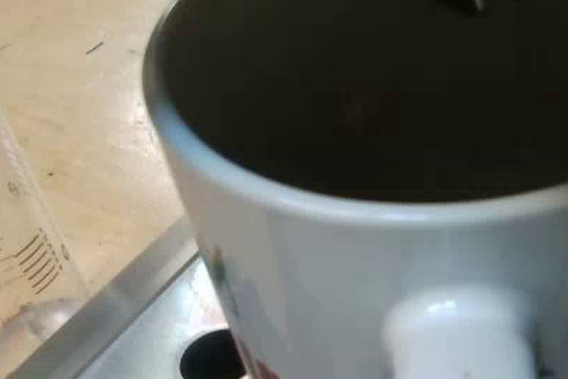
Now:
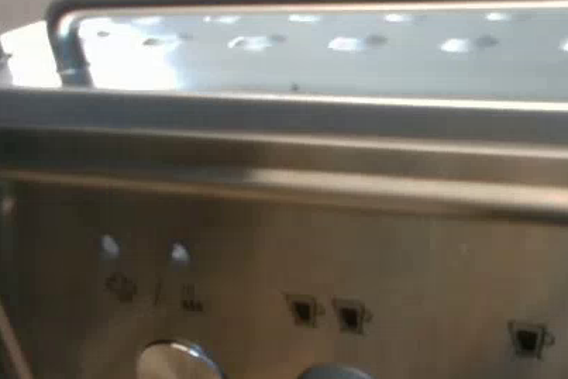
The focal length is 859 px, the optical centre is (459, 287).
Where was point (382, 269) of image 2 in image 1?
out of view
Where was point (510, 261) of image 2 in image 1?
out of view
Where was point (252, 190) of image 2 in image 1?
out of view
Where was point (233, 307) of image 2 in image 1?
out of view
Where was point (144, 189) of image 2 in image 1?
out of view
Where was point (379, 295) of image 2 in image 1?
out of view
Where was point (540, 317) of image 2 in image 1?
out of view
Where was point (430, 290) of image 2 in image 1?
out of view
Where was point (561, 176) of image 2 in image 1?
out of view
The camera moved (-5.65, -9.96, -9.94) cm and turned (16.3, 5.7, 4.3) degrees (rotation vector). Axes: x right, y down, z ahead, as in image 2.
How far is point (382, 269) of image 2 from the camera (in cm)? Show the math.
Match in image 1: out of view, so can't triangulate
Estimated depth ≈ 12.1 cm
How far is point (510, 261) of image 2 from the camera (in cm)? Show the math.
Match in image 1: out of view, so can't triangulate
Estimated depth ≈ 11.2 cm
